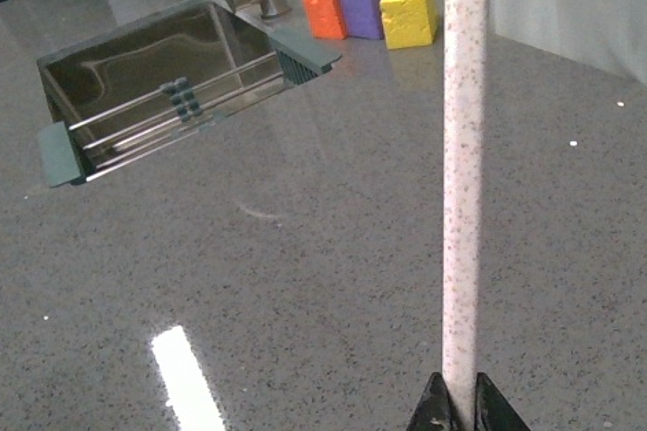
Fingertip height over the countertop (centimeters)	19
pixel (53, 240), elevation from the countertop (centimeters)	0
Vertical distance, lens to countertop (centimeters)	28
